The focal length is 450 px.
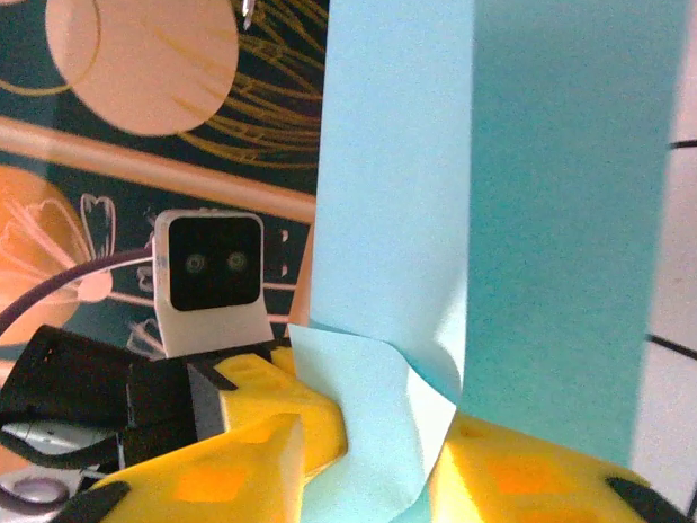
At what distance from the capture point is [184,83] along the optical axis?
63.7 cm

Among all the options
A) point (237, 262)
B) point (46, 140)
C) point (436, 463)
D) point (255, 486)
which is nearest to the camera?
point (255, 486)

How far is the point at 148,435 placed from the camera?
168mm

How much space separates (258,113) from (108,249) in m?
0.297

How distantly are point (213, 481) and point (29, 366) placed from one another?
0.635 feet

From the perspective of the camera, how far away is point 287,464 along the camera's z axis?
0.264ft

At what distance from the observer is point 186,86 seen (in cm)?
63.8

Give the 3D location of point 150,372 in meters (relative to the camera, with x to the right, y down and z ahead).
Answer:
(-0.078, 0.044, 0.173)

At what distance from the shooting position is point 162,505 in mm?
60

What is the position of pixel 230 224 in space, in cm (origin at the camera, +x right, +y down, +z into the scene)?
(-5.3, -1.6, 20.0)

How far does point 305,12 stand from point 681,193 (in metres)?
0.585

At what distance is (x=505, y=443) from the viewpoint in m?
0.072

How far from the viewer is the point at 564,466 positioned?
65 millimetres

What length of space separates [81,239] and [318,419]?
0.641 metres

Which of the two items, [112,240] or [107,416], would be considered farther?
[112,240]

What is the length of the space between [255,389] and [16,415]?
0.149 meters

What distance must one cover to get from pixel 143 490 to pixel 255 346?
0.413 feet

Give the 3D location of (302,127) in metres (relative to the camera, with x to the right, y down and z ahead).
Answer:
(-0.069, -0.201, 0.674)

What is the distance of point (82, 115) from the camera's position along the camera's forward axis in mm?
617

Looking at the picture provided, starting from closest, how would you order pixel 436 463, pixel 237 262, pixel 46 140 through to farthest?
pixel 436 463 < pixel 237 262 < pixel 46 140

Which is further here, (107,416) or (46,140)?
(46,140)

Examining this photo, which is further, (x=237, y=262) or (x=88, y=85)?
(x=88, y=85)

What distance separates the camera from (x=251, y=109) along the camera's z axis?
0.658 metres
